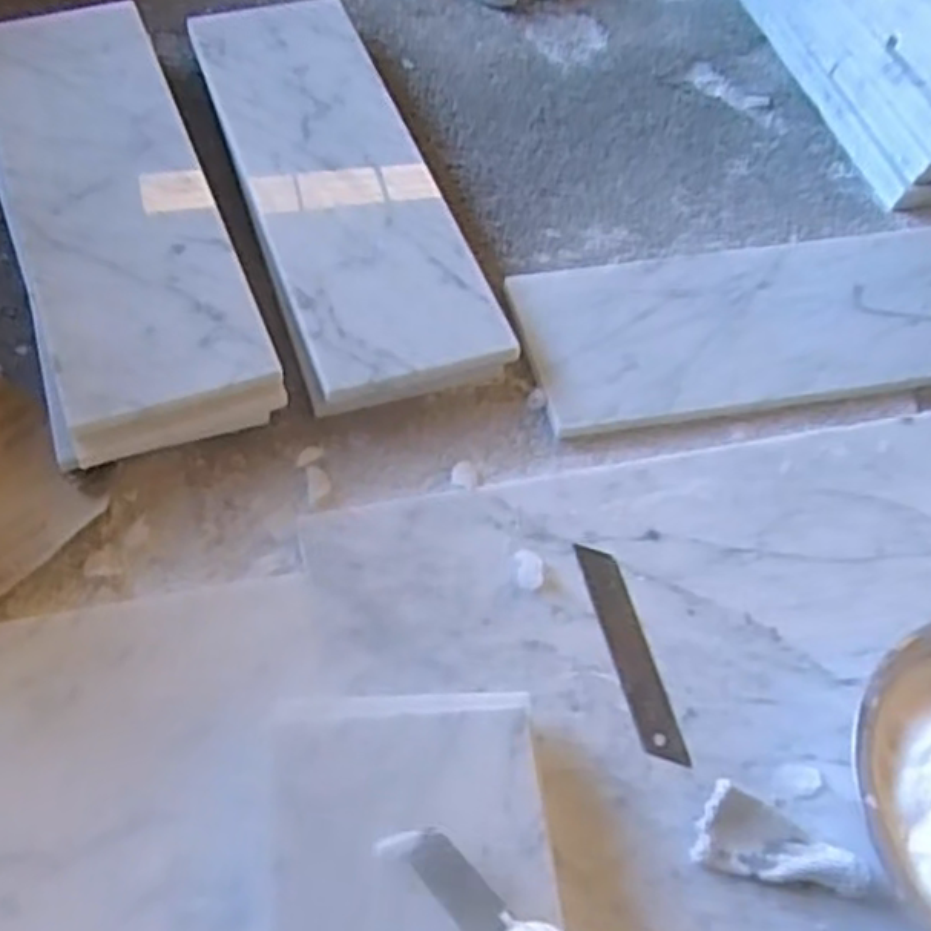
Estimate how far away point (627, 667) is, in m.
0.419
